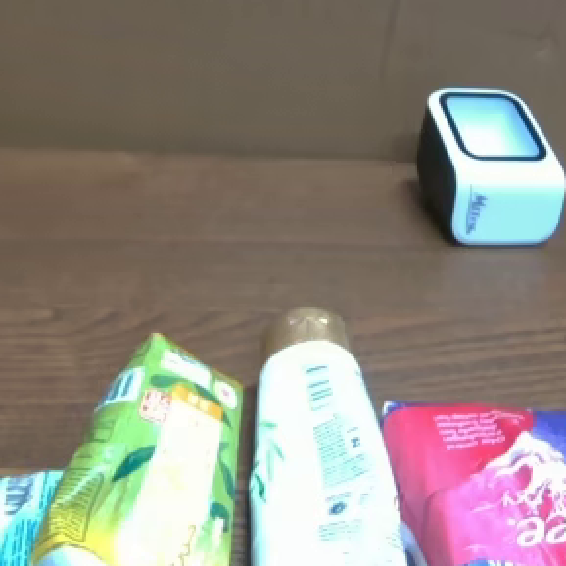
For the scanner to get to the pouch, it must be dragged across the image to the left.
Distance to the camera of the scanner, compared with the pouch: farther.
